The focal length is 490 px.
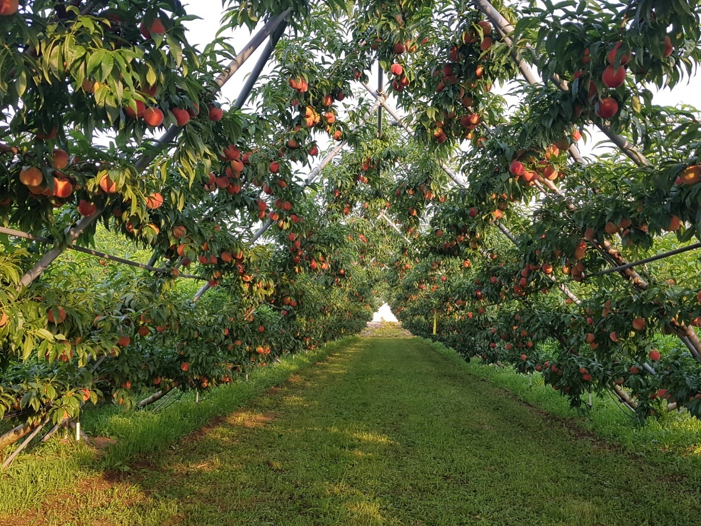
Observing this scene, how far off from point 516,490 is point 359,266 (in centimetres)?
1313

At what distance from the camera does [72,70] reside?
6.16 feet

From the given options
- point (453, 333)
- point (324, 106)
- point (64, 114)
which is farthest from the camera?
point (453, 333)

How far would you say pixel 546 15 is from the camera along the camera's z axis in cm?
269

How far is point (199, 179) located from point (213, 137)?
98cm

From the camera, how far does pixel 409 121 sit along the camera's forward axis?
6.86 meters

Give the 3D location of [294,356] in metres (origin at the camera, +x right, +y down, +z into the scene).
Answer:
(-1.81, 3.06, 16.19)

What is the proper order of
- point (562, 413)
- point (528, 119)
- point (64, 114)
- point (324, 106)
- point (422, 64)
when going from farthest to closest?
point (562, 413), point (324, 106), point (422, 64), point (528, 119), point (64, 114)

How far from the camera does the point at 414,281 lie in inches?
708

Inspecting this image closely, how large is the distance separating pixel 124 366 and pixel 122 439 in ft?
4.81

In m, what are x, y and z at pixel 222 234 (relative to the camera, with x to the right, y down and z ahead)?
(-1.37, -0.31, 5.27)

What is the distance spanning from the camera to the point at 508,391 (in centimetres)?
1178

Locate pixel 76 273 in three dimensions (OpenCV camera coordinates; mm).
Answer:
(-2926, 108, 5318)

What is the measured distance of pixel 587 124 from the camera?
404 cm

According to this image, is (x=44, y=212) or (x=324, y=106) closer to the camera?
(x=44, y=212)

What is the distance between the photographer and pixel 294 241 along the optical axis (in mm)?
7914

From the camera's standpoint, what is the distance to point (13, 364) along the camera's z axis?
445 centimetres

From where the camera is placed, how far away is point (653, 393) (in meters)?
6.00

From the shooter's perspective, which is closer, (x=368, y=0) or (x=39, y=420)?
(x=39, y=420)

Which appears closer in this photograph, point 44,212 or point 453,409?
point 44,212

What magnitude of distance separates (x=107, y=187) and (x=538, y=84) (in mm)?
3334

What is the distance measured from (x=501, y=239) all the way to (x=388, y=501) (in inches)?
286

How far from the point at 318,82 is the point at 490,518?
5.12 metres
